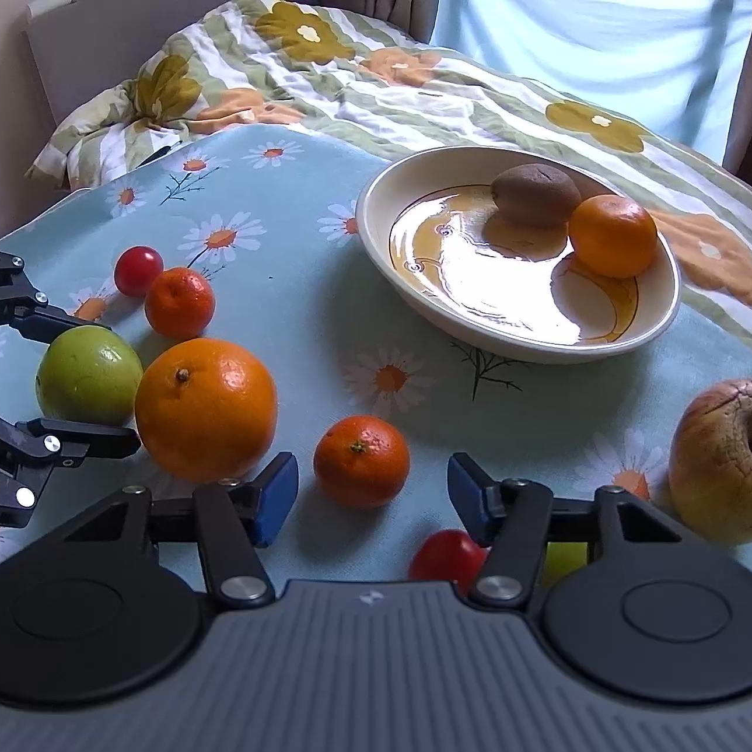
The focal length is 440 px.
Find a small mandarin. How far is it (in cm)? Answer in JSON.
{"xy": [361, 461], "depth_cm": 15.0}
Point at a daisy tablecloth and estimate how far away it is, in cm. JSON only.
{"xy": [306, 327], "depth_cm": 22.5}
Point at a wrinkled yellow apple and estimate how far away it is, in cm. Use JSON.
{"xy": [735, 461], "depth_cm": 11.8}
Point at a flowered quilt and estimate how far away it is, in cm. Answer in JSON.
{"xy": [306, 76], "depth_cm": 93.9}
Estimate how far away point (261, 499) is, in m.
0.098
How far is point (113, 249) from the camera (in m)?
0.274
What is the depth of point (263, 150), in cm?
35.6
